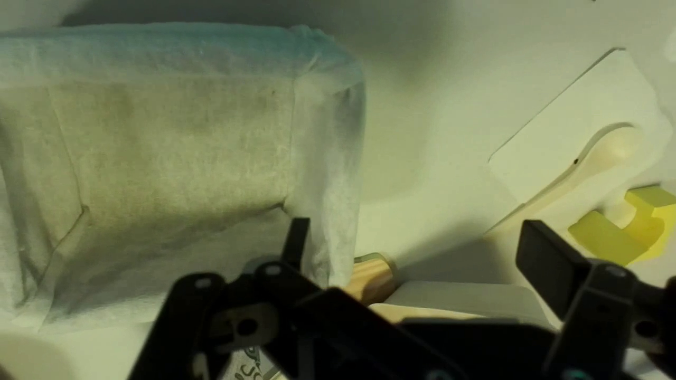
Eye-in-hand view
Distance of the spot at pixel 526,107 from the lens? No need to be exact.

28 cm, roughly.

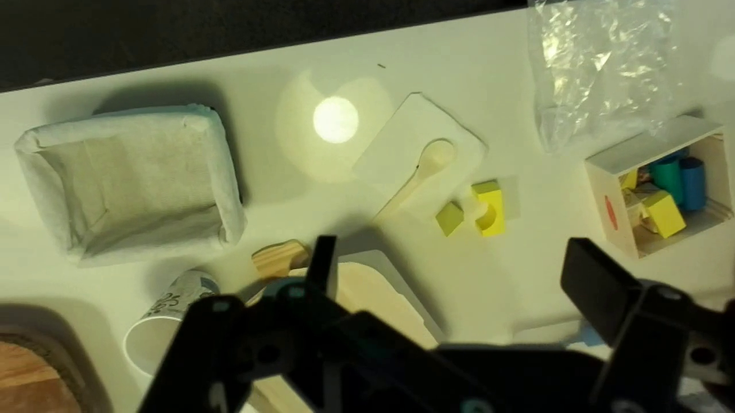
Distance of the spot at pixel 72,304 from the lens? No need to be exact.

55 cm, roughly.

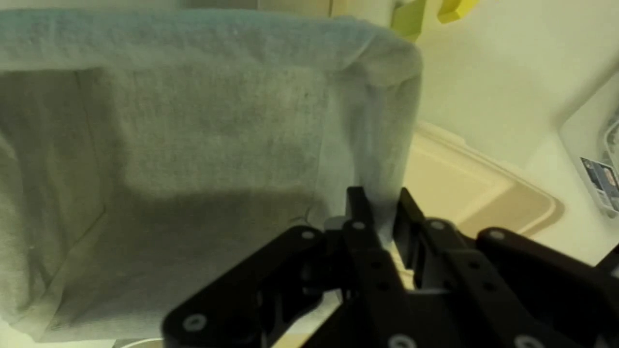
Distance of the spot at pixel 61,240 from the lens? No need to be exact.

19 cm, roughly.

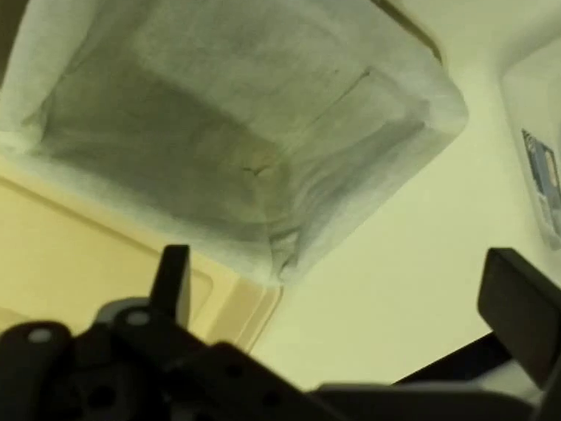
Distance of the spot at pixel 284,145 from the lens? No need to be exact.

35 cm, roughly.

